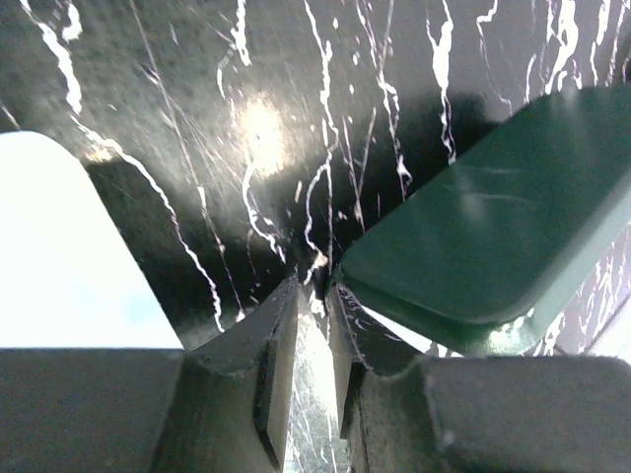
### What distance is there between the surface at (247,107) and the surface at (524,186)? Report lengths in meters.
The Euclidean distance from the surface at (247,107) to the surface at (524,186) measures 0.102 meters.

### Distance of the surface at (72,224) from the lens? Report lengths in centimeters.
The estimated depth of the surface at (72,224) from the camera is 10.2 centimeters.

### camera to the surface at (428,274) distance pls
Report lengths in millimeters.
Seen from the camera, the surface at (428,274) lies at a depth of 121 millimeters.

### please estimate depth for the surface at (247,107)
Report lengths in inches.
The surface at (247,107) sits 4.9 inches from the camera.

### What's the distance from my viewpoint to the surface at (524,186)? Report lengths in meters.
From where the picture was taken, the surface at (524,186) is about 0.139 meters away.

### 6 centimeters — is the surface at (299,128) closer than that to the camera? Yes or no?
No.

